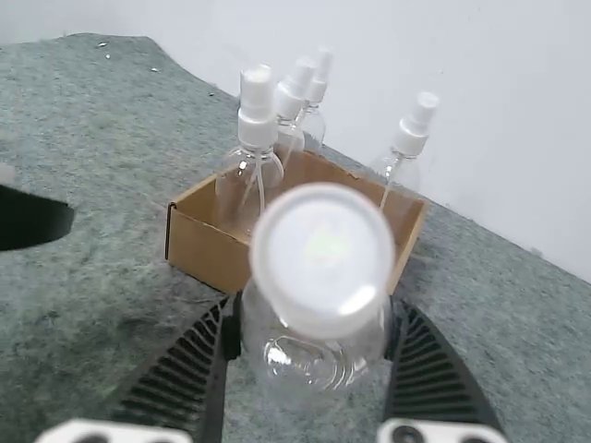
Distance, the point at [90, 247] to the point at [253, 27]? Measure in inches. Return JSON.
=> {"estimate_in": 14.2}
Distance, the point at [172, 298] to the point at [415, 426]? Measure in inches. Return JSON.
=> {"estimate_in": 8.5}
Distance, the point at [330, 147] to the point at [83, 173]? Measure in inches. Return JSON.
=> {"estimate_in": 11.0}
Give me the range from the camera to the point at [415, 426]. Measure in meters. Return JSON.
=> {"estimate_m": 0.076}
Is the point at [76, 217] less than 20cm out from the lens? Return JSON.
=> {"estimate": false}
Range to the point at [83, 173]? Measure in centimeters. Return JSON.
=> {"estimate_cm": 34.7}
